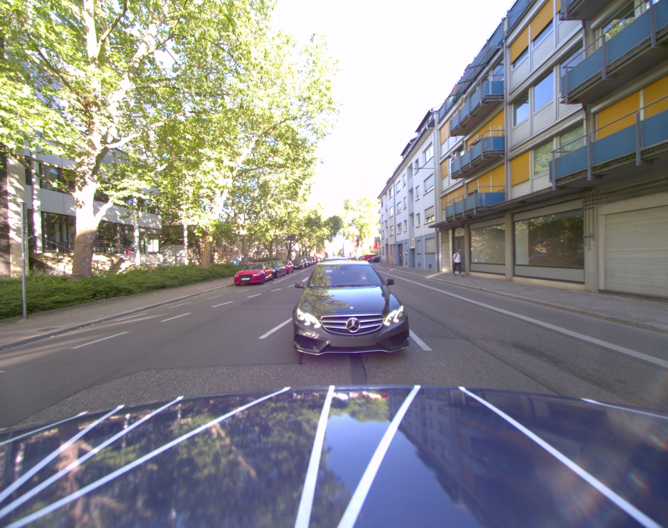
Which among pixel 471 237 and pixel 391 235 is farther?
pixel 391 235

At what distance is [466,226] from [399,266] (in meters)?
17.3

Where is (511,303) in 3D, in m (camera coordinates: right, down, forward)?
(6.22, 1.36, 8.91)

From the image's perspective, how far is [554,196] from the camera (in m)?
9.07

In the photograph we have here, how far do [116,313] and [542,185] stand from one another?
16.9 metres

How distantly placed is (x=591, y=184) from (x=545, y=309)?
3.76 meters

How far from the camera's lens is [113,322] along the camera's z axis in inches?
297

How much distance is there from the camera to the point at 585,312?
683 cm

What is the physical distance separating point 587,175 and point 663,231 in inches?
90.3

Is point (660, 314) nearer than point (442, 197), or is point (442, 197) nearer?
point (660, 314)

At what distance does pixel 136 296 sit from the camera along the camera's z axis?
1096 centimetres

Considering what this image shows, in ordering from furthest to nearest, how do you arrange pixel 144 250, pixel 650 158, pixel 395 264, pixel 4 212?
pixel 395 264
pixel 144 250
pixel 4 212
pixel 650 158

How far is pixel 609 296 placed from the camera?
8.11m

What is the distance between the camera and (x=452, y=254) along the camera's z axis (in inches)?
733

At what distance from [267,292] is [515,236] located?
1250 centimetres

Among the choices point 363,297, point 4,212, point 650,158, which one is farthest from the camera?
point 4,212

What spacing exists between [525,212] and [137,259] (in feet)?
93.7

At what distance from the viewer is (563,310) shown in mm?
7278

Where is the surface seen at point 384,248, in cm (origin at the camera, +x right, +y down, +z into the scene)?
(903, -285, 4575)

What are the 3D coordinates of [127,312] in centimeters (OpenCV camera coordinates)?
(-706, 165, 861)

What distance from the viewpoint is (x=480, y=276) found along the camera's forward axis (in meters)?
15.3

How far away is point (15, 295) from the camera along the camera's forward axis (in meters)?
7.54

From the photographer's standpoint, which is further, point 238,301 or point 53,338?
point 238,301
